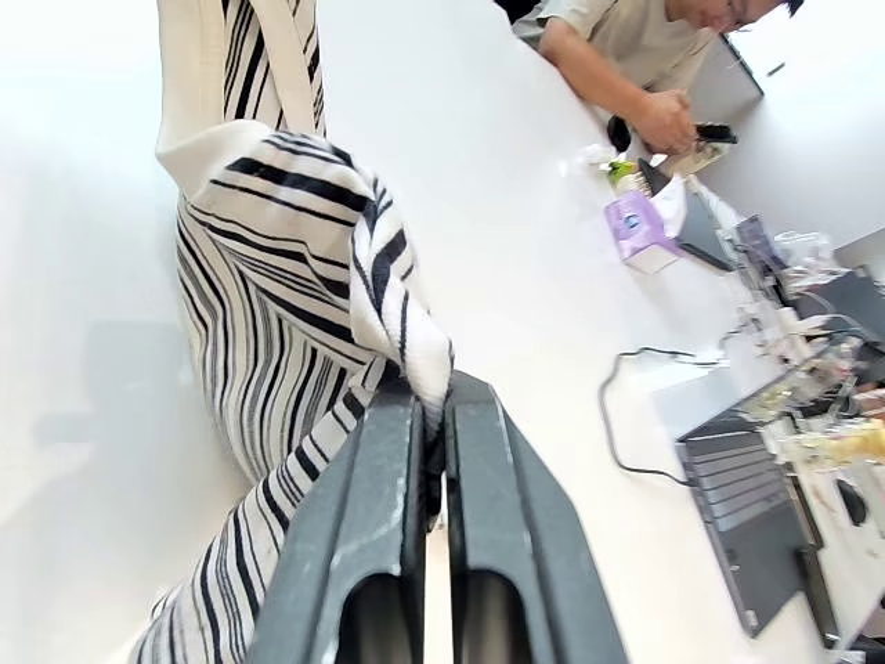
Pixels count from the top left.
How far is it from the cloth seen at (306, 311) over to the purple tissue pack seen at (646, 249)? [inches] 28.8 in.
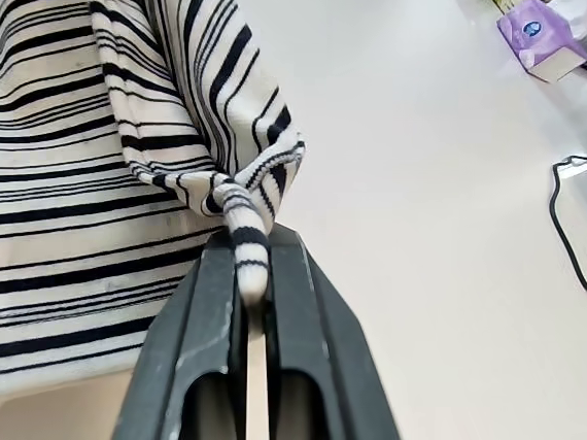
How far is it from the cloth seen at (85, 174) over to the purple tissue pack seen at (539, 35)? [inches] 28.0 in.
